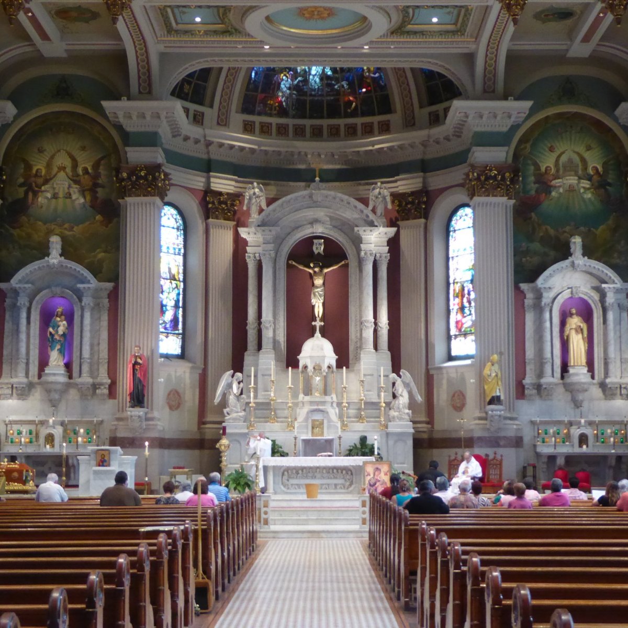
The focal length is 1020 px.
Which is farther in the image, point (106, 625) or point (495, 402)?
point (495, 402)

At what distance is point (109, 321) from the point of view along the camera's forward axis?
2523 centimetres

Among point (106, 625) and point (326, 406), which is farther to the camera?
point (326, 406)

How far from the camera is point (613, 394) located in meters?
24.7

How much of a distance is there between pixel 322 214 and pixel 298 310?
108 inches

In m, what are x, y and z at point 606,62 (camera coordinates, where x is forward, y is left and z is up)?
(25.84, -7.41, 6.37)

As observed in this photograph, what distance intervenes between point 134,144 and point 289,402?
7.41 m

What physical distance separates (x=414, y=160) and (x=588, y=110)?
4.67 meters

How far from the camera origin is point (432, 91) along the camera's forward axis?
1081 inches

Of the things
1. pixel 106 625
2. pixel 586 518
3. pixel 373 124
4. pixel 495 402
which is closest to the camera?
pixel 106 625

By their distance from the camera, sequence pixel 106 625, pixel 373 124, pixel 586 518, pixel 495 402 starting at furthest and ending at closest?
pixel 373 124
pixel 495 402
pixel 586 518
pixel 106 625

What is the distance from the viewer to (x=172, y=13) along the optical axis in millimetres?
23531

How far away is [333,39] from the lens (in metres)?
24.5

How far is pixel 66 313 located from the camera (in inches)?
1002

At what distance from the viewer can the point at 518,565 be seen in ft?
20.8

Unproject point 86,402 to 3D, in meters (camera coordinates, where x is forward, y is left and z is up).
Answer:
(24.88, 5.54, -2.15)

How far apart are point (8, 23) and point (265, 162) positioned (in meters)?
7.73

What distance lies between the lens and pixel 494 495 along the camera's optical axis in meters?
21.6

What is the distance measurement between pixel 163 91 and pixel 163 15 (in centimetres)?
211

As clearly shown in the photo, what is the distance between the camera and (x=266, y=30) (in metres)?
23.9

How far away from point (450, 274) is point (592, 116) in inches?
213

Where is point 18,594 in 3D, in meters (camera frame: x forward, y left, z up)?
(5.12, 1.48, -1.40)
